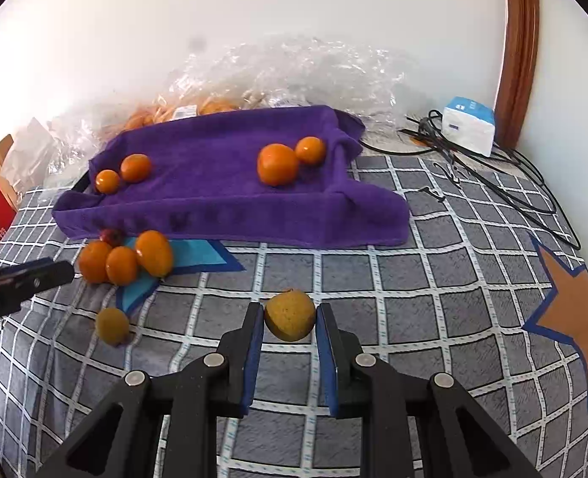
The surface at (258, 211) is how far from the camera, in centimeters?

about 19.5cm

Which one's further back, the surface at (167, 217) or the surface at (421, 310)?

the surface at (167, 217)

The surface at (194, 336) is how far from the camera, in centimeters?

about 15.5cm

